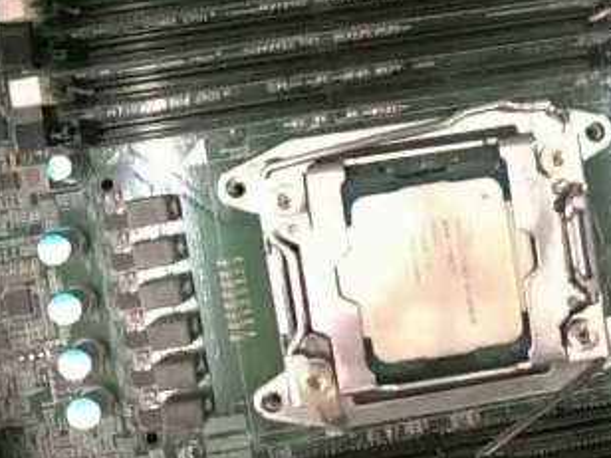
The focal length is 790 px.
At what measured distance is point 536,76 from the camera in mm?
197

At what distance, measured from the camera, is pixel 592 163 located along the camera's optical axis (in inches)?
7.84

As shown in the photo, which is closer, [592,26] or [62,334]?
[592,26]

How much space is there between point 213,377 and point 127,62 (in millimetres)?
83

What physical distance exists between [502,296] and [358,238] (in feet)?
0.13

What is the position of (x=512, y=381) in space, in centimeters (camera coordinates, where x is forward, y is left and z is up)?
(20.4, -5.4, -4.0)

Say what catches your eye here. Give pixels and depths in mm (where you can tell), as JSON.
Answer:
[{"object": "cover", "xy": [564, 242], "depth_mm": 196}, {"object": "thin wire lever", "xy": [512, 429]}, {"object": "cpu", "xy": [433, 276], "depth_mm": 197}]

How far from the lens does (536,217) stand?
7.67 inches

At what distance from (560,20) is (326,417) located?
0.392 ft

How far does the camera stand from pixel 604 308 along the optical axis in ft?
0.66

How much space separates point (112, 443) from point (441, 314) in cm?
9.1

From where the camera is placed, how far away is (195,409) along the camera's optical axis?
20.6cm

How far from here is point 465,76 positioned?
0.20 metres

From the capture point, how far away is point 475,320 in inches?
7.76

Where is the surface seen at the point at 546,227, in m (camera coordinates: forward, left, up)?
(0.195, -0.061, 0.000)

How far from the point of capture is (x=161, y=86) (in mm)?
205
